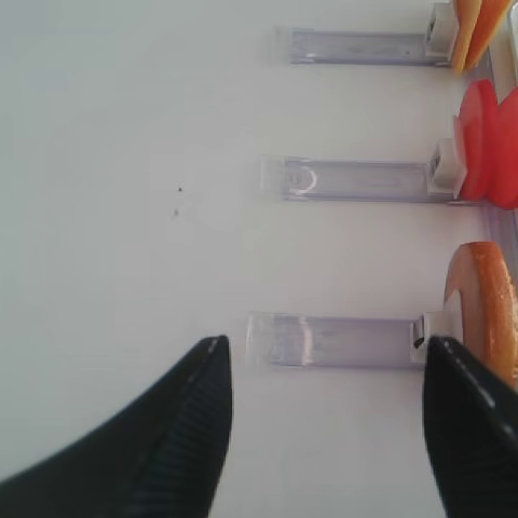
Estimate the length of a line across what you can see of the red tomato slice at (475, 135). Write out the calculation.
Physical size ~ 7.8 cm
Edges: (472, 200), (479, 80)
Size in the image = sqrt((479 - 472)**2 + (200 - 80)**2) = 120 px
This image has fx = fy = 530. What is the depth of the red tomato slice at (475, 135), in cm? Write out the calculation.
Depth = focal length * physical size / size in the image = 530 * 7.8 / 120 = 34.5 cm
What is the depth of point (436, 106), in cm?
43.5
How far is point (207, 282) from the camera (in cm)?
36.5
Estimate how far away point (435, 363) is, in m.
0.108
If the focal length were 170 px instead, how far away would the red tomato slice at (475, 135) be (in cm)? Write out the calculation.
Depth = focal length * physical size / size in the image = 170 * 7.8 / 120 = 11.1 cm
